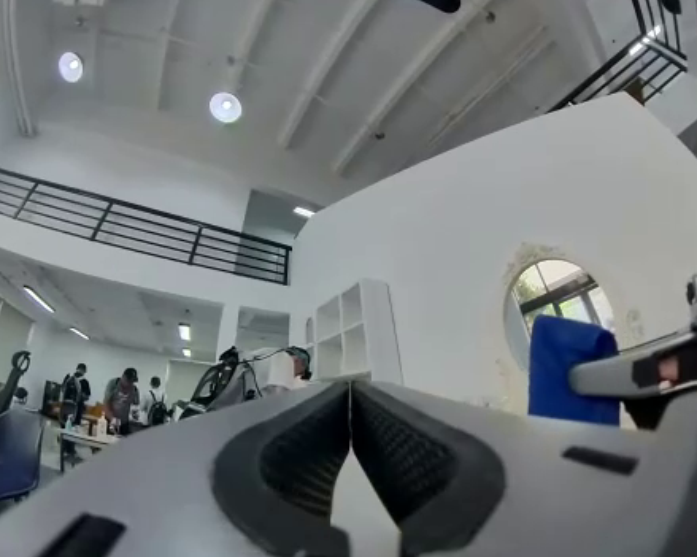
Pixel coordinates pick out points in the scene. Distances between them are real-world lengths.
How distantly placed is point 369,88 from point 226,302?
14.942ft

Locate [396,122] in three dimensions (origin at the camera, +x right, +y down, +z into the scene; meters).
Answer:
(1.025, -3.270, 4.405)

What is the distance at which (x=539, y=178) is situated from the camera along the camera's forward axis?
3.120ft

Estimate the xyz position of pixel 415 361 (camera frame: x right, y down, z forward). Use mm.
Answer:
(428, 535, 1484)

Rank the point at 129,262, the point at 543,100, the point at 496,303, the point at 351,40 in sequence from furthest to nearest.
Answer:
the point at 543,100 > the point at 351,40 > the point at 129,262 > the point at 496,303

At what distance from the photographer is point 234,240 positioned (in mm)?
3903

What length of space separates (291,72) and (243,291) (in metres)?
3.96

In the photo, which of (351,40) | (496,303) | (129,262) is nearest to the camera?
(496,303)

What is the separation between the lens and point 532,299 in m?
0.94

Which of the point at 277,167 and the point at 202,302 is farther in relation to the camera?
the point at 277,167

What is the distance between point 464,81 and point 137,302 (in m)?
7.34

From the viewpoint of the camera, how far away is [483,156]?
1261 mm

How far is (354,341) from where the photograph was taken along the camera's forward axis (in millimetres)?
1761

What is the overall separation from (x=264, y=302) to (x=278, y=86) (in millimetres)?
3960

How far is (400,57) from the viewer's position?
3191mm

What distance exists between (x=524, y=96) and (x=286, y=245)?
5852 millimetres

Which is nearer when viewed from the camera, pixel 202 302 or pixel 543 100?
pixel 202 302

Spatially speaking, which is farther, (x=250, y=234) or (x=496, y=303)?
(x=250, y=234)

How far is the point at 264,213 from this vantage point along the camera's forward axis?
4.74 meters

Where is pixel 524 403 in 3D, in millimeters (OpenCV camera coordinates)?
(759, 554, 850)

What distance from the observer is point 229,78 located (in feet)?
10.58

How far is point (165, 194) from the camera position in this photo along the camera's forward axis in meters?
3.40

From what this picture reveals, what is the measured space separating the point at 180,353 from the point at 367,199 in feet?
17.84
